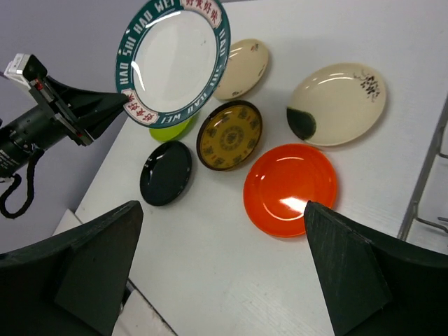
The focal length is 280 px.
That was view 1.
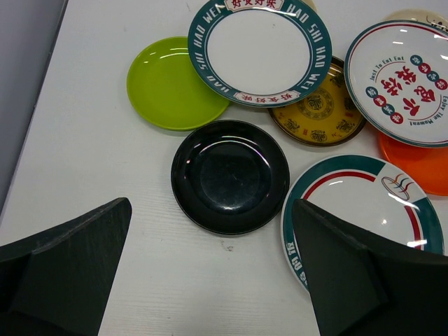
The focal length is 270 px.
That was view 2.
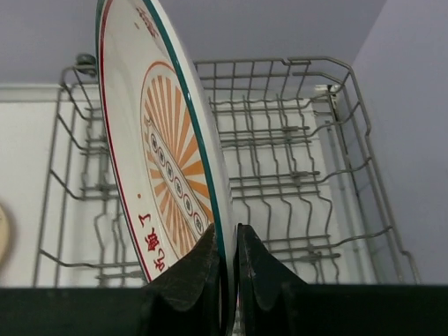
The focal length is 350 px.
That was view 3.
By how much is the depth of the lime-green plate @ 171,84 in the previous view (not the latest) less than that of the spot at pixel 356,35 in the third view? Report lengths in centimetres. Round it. 15 centimeters
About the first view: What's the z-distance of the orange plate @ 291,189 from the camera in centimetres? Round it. Roughly 43 centimeters
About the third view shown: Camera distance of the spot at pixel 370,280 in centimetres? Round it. Roughly 48 centimeters
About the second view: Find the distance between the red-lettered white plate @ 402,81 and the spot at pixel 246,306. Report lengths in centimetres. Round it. Roughly 37 centimeters
